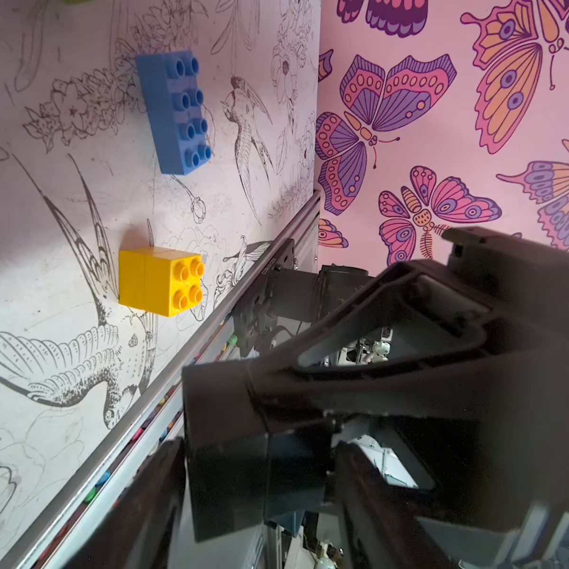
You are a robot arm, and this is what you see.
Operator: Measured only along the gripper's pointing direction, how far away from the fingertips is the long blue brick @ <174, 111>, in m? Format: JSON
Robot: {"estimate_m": 0.149}
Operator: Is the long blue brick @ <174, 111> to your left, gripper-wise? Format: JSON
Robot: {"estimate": true}
